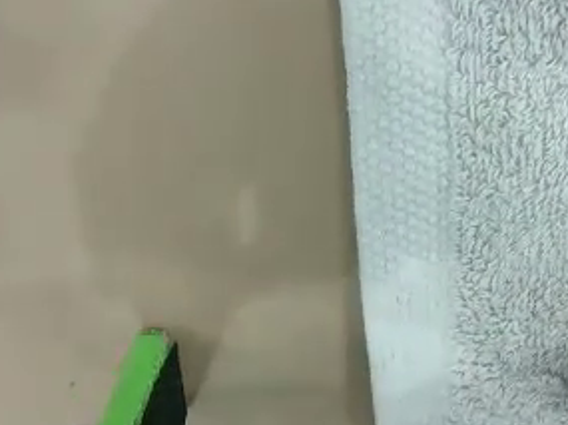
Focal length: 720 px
pixel <401, 162> depth from viewpoint - 12.7 centimetres
depth at pixel <222, 328> - 14.5 centimetres
pixel <297, 102> distance to camera - 12.5 centimetres
pixel <529, 6> z-depth - 11.4 centimetres
pixel <186, 300> depth estimate - 14.3 centimetres
distance camera to pixel <303, 46> - 12.1 centimetres
